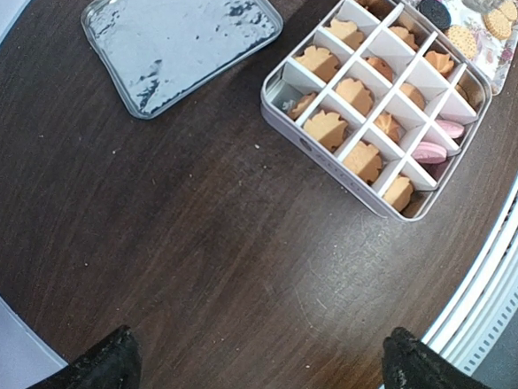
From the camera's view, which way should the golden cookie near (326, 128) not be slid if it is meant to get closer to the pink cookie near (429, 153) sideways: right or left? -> left
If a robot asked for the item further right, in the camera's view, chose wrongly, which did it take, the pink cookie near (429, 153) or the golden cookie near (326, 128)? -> the golden cookie
